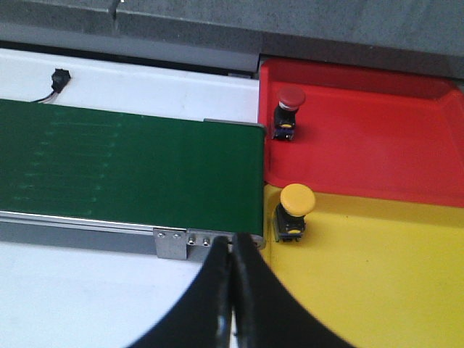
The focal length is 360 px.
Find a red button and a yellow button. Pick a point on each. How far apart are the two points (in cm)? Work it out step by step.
Red button: at (291, 98), depth: about 46.9 cm
Yellow button: at (296, 199), depth: about 37.6 cm
Gap across the image: about 12.5 cm
Depth gap = 46.9 - 37.6 = 9.3 cm
Total distance = sqrt(gap across the image^2 + depth gap^2) = sqrt(12.5^2 + 9.3^2) = 15.6 cm
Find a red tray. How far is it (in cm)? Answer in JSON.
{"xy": [377, 145], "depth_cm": 53.2}
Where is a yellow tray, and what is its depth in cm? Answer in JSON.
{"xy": [384, 283], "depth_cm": 40.6}
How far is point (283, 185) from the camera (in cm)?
43.8
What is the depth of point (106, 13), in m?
0.516
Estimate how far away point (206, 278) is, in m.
0.085
